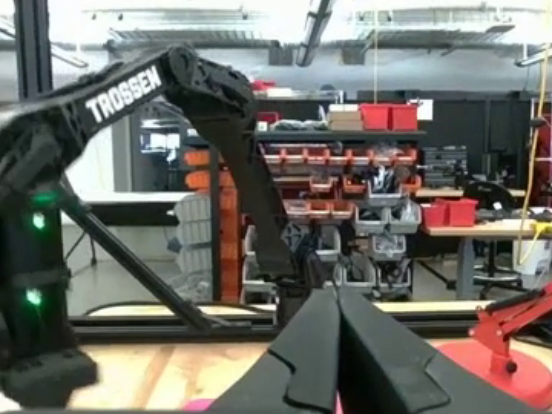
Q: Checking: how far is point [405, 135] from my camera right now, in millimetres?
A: That's 2722 mm.
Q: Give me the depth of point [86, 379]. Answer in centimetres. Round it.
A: Depth: 35 cm.
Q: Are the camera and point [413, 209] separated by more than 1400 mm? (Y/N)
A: Y
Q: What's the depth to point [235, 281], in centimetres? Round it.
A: Point [235, 281] sits about 318 cm away.
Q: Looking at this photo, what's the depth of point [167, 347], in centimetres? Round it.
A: 78 cm or so.
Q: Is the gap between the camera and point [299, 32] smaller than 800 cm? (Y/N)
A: Y
